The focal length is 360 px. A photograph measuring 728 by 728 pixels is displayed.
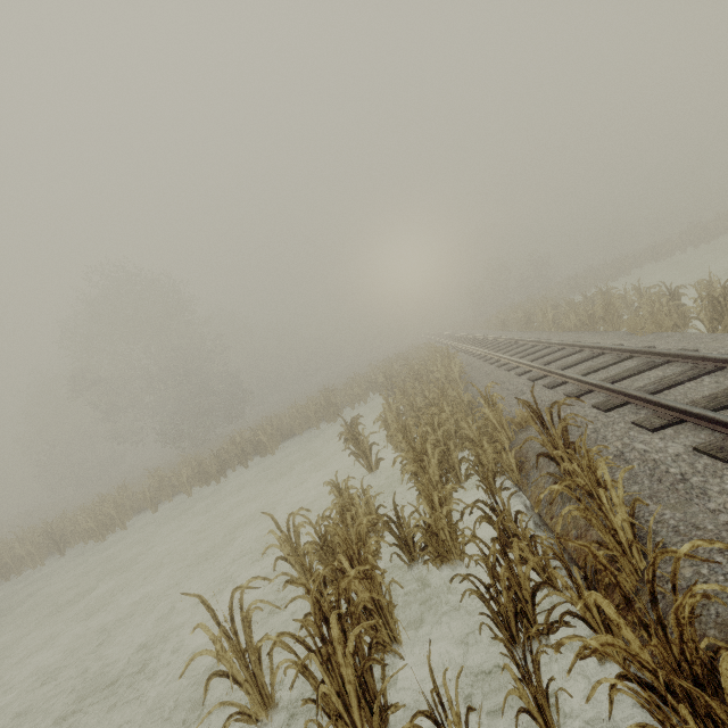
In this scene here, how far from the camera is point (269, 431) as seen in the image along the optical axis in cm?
1986

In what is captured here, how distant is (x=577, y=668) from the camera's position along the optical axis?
363 centimetres

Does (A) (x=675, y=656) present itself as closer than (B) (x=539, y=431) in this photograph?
Yes

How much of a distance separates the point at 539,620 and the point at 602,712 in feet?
3.73

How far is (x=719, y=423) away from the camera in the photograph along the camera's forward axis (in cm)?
450

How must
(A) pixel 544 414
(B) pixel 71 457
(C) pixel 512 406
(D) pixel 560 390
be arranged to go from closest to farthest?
(A) pixel 544 414 → (D) pixel 560 390 → (C) pixel 512 406 → (B) pixel 71 457

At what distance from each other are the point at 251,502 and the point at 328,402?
8761 mm

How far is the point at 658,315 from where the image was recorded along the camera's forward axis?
34.2ft

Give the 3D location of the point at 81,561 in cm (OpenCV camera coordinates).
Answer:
(-1197, 836, 1541)

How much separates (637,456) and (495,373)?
328 inches

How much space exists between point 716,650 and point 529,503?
3.81 m

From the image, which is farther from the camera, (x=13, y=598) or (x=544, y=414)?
(x=13, y=598)

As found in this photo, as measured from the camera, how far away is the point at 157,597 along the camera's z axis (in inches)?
357

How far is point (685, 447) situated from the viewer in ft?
14.9

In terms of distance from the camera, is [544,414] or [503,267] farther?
[503,267]

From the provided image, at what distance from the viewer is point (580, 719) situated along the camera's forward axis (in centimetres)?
325

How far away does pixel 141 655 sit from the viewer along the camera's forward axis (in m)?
6.93

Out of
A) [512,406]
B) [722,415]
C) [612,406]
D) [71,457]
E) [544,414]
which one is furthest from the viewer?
[71,457]

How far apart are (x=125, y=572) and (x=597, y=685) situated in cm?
1421

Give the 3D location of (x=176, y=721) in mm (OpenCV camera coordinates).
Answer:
(-2602, 4975, 5062)

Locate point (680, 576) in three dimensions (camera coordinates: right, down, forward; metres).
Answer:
(2.77, 1.85, 3.18)
